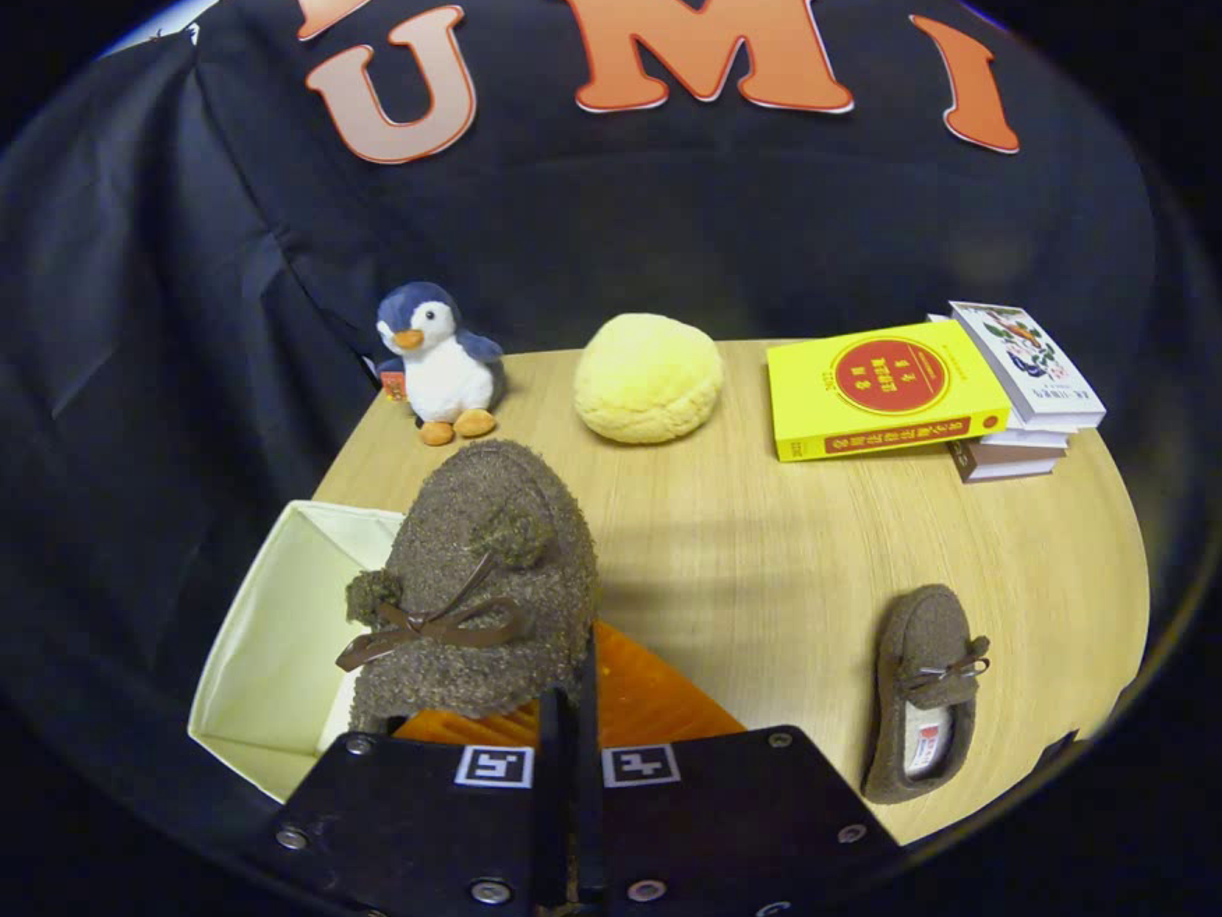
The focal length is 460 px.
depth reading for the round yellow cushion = 45.3 cm.
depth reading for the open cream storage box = 28.5 cm.
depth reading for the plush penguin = 54.4 cm.
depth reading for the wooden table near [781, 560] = 37.7 cm.
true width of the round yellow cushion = 16.0 cm.
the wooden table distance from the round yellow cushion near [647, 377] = 24.2 cm.
